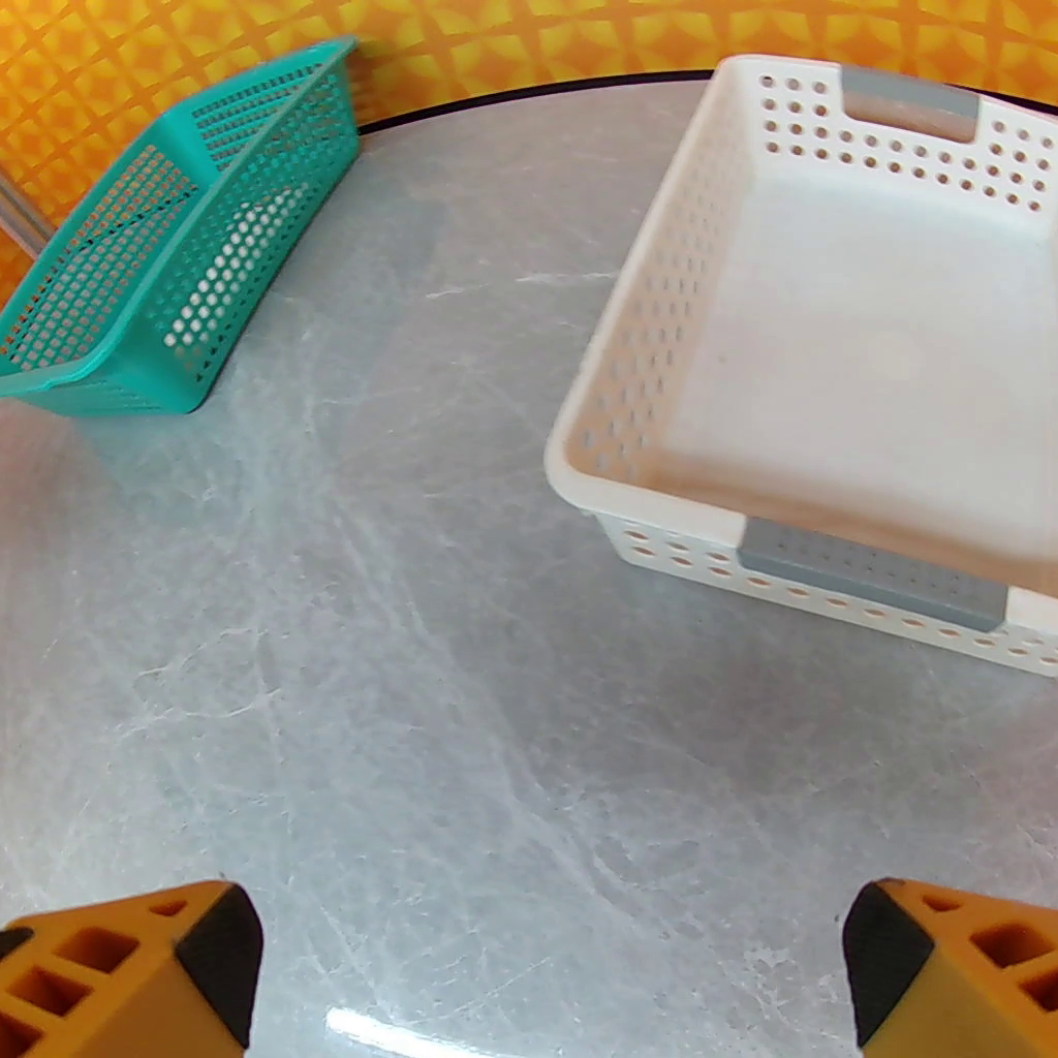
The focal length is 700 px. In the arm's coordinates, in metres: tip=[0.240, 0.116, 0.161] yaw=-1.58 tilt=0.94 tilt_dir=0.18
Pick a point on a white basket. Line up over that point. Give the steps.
White basket: at (590, 414)
Spot straight below the gripper: (653, 884)
Error right in the picture ≈ -0.004 m
Error up in the picture ≈ 0.146 m
Picture right, in the arm's axes = (cos(yaw), sin(yaw)) = (cos(-1.58), sin(-1.58)) = (-0.009, -1.000)
Picture up, in the arm's axes = (-sin(yaw), cos(yaw)) = (1.000, -0.009)
Move = error right × picture right + error up × picture up = -0.004 × (-0.009, -1.000) + 0.146 × (1.000, -0.009) = (0.146, 0.003) m
Goal = tip + move = (0.240, 0.116) + (0.146, 0.003) = (0.386, 0.119) m
Length of the move = √(0.146² + 0.003²) = 0.146 m
Lined up already (within 0.02 m)? 0.146 ≥ 0.02, so no
